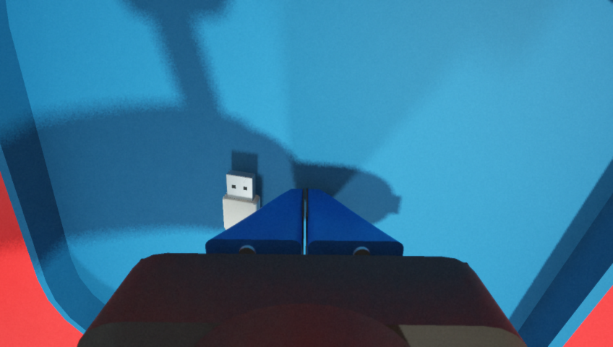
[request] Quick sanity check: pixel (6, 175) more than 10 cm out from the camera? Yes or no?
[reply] yes
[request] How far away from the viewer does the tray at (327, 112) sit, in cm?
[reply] 13.7 cm
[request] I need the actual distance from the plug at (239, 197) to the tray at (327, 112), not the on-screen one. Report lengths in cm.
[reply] 5.5 cm
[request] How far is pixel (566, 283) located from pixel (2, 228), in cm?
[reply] 30.0 cm
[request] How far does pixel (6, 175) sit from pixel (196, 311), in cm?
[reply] 14.2 cm
